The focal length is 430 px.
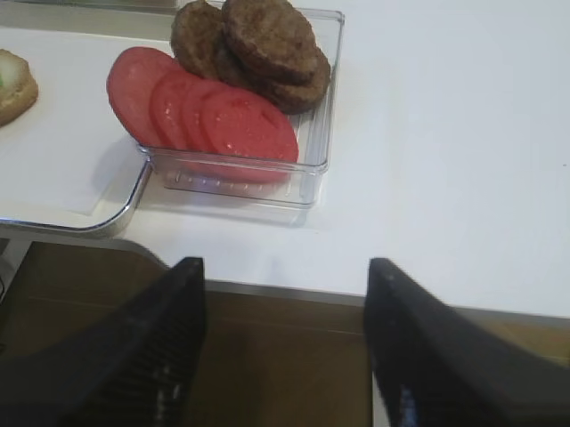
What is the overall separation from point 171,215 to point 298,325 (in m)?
0.894

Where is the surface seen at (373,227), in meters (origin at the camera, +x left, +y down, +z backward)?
(-0.064, 0.020, -0.322)

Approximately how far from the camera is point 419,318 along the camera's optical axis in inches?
3.30

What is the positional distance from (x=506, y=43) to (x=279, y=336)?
0.886 m

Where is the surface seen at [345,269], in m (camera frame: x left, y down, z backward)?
(-0.040, 0.048, -0.301)

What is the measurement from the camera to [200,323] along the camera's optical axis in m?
0.115

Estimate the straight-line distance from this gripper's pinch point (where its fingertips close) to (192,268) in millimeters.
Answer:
29

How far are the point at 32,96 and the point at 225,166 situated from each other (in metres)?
0.209

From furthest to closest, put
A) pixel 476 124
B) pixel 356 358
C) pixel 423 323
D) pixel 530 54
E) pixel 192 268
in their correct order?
1. pixel 356 358
2. pixel 530 54
3. pixel 476 124
4. pixel 192 268
5. pixel 423 323

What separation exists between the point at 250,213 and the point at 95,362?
0.262m

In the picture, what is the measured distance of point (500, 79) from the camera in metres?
0.426

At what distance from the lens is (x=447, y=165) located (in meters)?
0.359

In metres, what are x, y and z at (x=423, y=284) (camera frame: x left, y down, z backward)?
(-0.092, 0.057, -0.295)

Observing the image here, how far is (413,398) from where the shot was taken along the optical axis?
8.3 cm

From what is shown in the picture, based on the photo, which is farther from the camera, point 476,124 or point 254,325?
point 254,325

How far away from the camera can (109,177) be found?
342 millimetres

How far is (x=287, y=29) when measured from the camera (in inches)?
14.70

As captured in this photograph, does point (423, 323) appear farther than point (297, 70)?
No

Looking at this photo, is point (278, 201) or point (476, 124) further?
point (476, 124)

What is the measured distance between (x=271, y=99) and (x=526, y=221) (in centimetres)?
21.9

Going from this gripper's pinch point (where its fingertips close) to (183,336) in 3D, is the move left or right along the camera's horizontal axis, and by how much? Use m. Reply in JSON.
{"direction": "left", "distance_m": 0.023}

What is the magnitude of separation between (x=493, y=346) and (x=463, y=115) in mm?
360

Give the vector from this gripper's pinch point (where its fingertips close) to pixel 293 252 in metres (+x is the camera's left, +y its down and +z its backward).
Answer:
(-0.005, 0.012, -0.186)

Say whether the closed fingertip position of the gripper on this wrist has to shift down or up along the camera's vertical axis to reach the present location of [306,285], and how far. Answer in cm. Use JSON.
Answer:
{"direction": "down", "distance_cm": 3.2}

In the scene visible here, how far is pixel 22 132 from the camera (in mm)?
369

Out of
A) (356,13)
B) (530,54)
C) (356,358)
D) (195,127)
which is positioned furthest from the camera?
(356,358)

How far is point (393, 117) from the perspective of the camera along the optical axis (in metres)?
0.392
